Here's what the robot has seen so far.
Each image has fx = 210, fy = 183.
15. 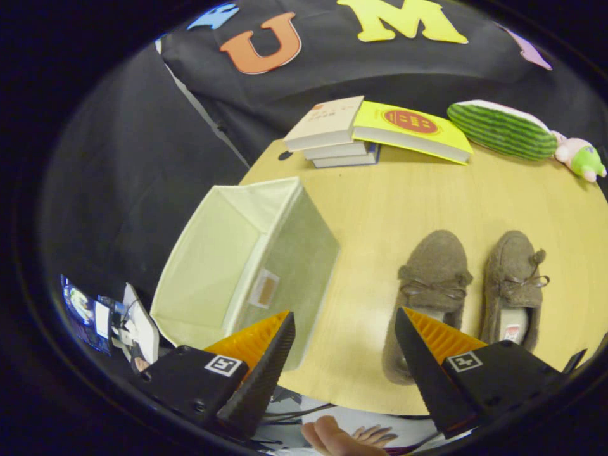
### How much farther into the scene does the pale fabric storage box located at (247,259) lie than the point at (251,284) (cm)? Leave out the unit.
24.0

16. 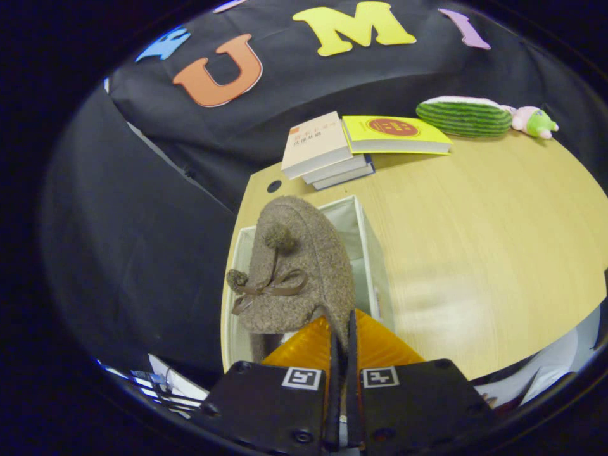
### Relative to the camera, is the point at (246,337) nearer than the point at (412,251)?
yes

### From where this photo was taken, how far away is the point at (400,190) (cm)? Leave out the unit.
42.7

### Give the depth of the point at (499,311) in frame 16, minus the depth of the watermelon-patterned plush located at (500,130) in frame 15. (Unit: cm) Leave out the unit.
-5.7

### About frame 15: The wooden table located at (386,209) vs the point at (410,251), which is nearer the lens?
point at (410,251)

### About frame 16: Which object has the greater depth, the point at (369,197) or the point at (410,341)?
point at (369,197)

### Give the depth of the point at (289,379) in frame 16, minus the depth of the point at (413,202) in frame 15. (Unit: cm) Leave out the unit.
-28.4

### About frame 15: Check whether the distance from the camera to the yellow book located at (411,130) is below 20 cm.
no

